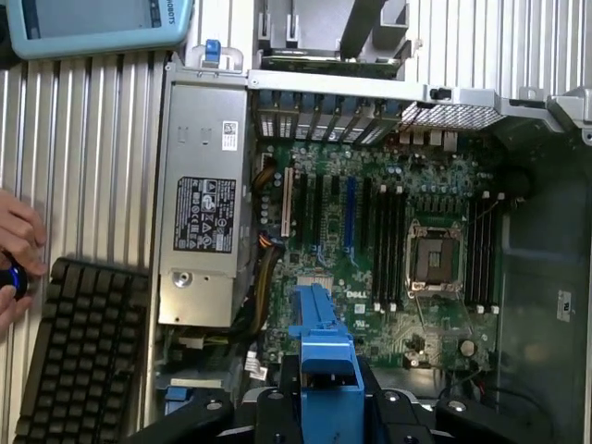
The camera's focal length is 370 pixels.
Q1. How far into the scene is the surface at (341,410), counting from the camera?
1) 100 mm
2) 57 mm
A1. 1) 100 mm

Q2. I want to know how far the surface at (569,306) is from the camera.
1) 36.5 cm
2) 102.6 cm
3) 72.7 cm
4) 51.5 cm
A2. 1) 36.5 cm

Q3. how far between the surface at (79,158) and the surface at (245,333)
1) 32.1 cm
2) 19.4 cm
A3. 1) 32.1 cm

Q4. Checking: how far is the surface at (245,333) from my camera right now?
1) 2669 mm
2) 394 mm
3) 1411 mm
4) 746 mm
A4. 2) 394 mm

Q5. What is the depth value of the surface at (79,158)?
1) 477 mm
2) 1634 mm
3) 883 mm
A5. 1) 477 mm

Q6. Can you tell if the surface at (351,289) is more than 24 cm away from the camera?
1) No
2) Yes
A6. 2) Yes

